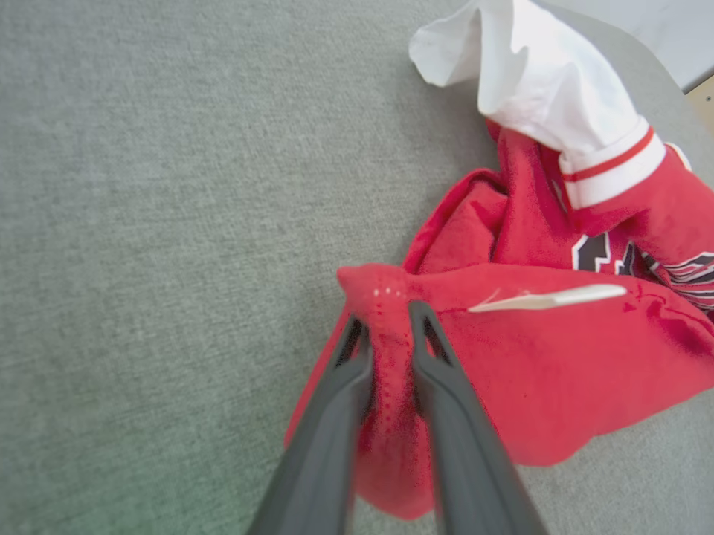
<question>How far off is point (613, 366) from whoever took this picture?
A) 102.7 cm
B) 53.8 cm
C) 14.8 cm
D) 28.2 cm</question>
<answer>C</answer>
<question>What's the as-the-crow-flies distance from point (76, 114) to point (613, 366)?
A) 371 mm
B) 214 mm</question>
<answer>B</answer>
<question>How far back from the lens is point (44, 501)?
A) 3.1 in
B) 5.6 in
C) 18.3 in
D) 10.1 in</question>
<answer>A</answer>
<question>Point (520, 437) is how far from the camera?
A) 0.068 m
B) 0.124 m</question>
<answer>B</answer>
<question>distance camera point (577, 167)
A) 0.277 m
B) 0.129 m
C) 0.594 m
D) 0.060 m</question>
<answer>B</answer>
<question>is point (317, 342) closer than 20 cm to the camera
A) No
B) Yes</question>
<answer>B</answer>
